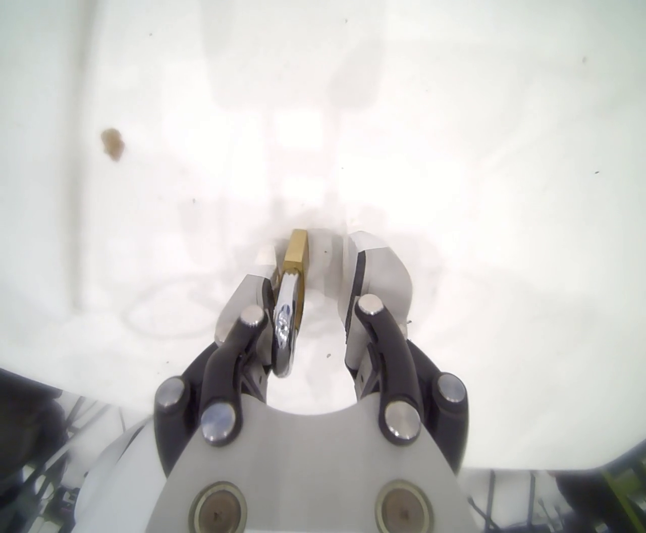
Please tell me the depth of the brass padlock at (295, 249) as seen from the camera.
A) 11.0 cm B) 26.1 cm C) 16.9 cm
A)
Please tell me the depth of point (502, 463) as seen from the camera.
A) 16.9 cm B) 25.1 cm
B)
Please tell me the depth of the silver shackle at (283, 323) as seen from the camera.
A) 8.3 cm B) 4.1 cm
A)
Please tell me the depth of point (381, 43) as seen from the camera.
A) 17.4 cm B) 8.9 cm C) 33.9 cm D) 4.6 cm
B)
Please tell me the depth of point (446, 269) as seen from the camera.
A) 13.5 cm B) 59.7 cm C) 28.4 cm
A)
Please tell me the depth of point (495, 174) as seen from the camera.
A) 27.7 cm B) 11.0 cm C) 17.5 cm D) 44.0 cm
B)
